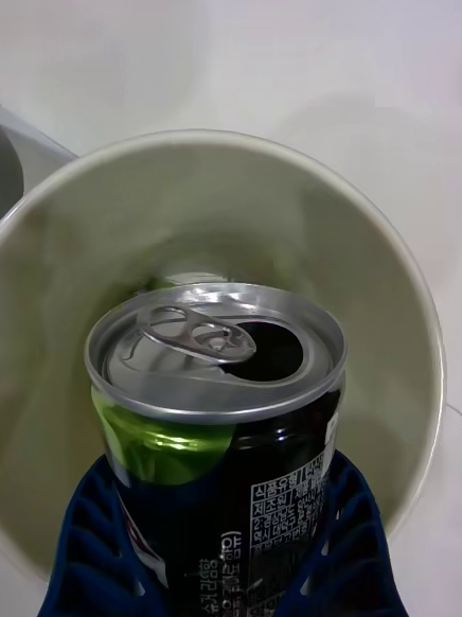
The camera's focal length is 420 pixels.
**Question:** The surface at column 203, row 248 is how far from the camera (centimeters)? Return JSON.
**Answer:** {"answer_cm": 31.9}

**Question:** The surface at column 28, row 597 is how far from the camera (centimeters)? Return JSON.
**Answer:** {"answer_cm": 36.5}

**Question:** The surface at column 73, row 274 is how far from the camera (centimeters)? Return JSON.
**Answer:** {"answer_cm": 24.1}

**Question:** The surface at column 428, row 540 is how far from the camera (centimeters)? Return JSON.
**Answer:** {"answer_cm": 40.3}

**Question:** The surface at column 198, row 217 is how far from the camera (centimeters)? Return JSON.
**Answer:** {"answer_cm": 26.0}

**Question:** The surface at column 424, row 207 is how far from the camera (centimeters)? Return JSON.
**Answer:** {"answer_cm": 42.5}

